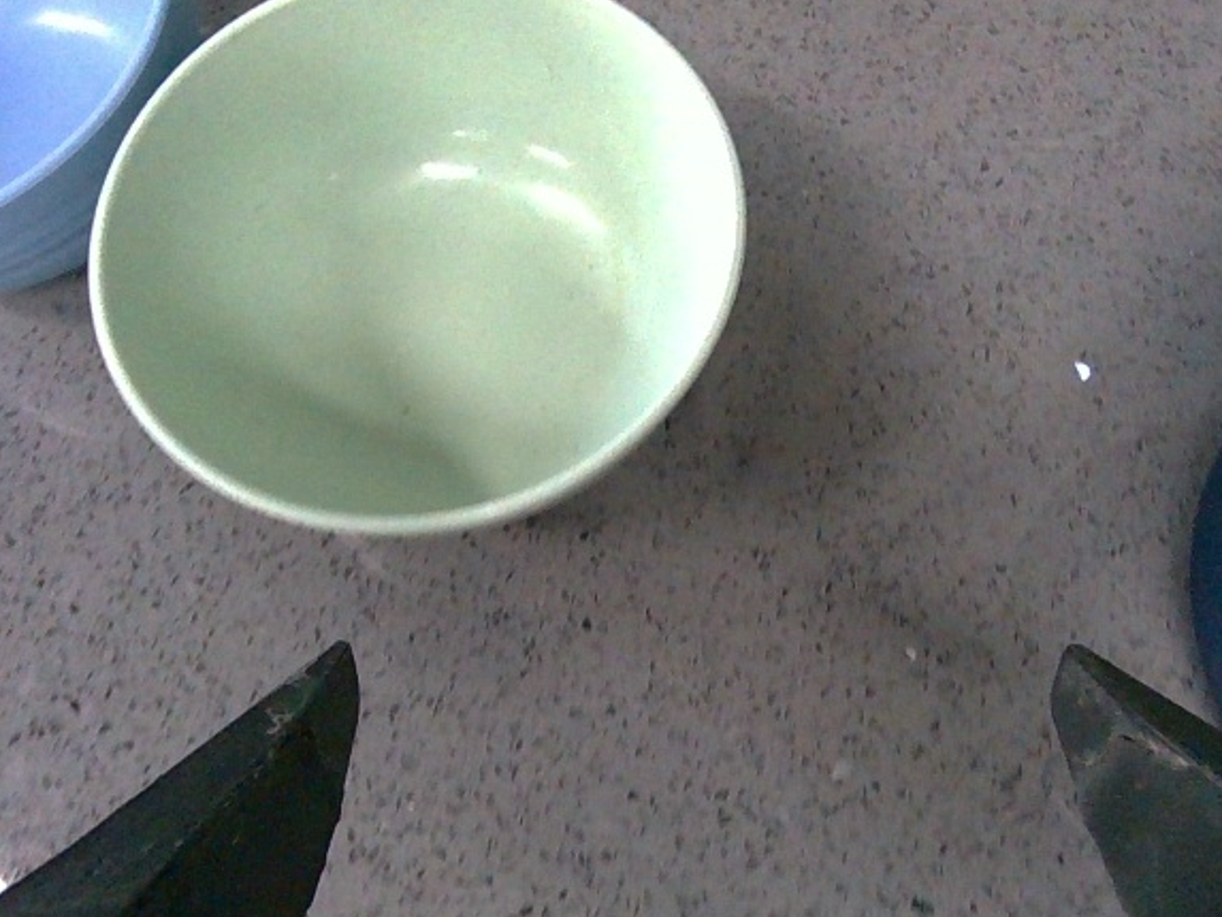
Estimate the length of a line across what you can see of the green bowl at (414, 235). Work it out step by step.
Real size: about 12.9 cm
Edges: (90, 246), (743, 246)
Size in pixels = 743 - 90 = 653 px
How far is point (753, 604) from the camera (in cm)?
20.2
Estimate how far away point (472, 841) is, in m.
0.19
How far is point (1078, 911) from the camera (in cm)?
18.0
